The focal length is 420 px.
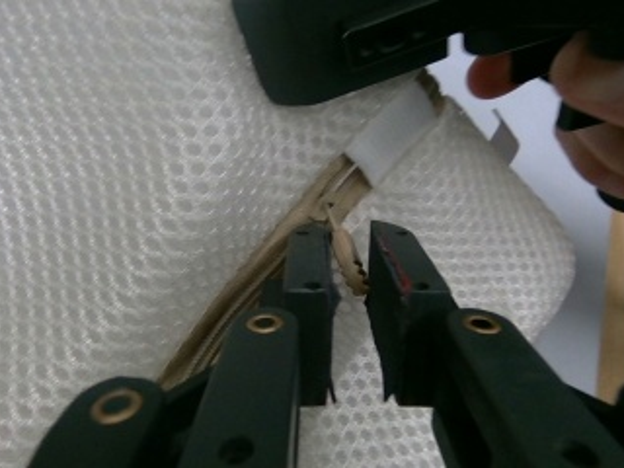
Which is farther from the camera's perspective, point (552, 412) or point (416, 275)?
point (416, 275)

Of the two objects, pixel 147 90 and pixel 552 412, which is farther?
pixel 147 90

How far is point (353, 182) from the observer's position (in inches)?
5.35

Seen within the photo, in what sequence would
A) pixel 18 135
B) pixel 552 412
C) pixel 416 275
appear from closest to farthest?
1. pixel 552 412
2. pixel 416 275
3. pixel 18 135

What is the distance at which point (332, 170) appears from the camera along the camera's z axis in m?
0.134

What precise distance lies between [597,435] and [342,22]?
0.085 metres

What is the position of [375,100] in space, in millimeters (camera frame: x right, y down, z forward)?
(20, -42, 133)

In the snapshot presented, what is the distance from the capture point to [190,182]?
0.120m

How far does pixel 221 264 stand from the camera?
122 mm

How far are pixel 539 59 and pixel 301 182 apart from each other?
0.244ft

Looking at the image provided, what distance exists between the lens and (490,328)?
2.71 inches

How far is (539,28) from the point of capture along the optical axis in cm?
8.8

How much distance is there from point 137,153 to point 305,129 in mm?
50

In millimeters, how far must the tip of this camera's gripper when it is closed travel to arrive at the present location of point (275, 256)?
19

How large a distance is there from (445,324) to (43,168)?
0.378 ft

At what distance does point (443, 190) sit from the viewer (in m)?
0.145

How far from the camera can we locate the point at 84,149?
4.74 inches

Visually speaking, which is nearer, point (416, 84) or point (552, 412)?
point (552, 412)

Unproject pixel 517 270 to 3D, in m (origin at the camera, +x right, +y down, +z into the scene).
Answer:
(0.075, 0.013, 0.156)

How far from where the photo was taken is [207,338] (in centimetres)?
11.3

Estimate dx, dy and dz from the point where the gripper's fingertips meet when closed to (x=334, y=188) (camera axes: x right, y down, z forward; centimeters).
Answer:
(-0.1, -2.2, 2.1)

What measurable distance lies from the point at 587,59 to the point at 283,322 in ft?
0.271

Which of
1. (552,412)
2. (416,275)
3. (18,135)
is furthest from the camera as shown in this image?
(18,135)

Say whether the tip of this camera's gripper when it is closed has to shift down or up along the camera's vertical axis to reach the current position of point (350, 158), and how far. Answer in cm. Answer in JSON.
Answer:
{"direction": "up", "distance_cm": 3.1}

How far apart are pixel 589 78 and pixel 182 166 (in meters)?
0.101

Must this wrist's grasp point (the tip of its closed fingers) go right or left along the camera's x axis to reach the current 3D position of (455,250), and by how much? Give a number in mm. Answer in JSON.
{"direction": "right", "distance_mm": 42}

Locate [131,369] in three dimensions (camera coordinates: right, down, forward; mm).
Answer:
(-50, 38, 116)
